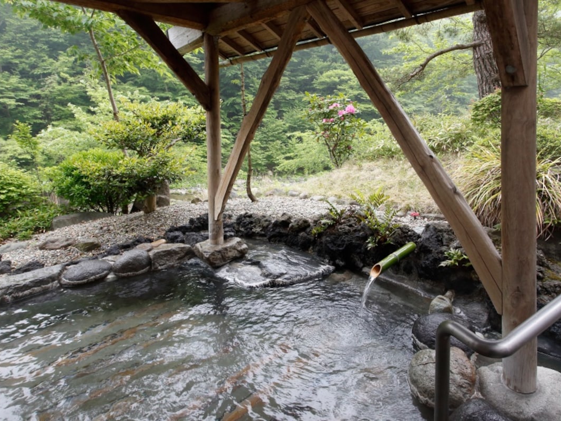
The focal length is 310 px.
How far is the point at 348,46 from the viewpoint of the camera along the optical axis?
2.34 meters

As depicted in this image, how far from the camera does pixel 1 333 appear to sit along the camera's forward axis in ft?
9.93

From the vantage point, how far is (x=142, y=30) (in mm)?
3267

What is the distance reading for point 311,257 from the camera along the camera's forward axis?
15.4 ft

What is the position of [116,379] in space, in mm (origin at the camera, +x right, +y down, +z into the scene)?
(-1234, 1276, 2372)

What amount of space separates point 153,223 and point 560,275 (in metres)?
5.76

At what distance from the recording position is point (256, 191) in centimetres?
931

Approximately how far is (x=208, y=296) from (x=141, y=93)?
12.7 metres

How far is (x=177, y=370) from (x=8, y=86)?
15.5 meters

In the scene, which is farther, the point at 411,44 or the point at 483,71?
the point at 411,44

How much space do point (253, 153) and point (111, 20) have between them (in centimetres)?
937

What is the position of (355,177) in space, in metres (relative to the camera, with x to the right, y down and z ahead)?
(1.92, -0.83, 7.73)

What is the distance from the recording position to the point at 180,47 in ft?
13.9

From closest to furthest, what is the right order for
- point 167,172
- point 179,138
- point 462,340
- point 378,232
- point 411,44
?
point 462,340
point 378,232
point 167,172
point 179,138
point 411,44

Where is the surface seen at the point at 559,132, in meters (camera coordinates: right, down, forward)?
(4.25, -1.19, 4.53)

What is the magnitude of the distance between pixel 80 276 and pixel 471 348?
451 cm

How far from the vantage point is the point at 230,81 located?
17285 millimetres

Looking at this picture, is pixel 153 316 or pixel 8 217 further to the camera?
pixel 8 217

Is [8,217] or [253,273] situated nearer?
[253,273]

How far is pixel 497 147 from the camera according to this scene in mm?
4354

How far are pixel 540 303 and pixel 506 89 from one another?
2.05 meters

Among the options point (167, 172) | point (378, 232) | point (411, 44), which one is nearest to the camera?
point (378, 232)

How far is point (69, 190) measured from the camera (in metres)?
6.00
